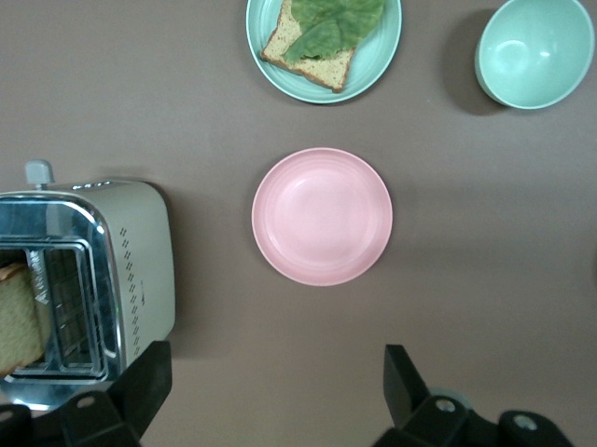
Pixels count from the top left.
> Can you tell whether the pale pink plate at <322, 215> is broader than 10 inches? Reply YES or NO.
NO.
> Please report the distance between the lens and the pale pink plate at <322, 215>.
53.2 centimetres.
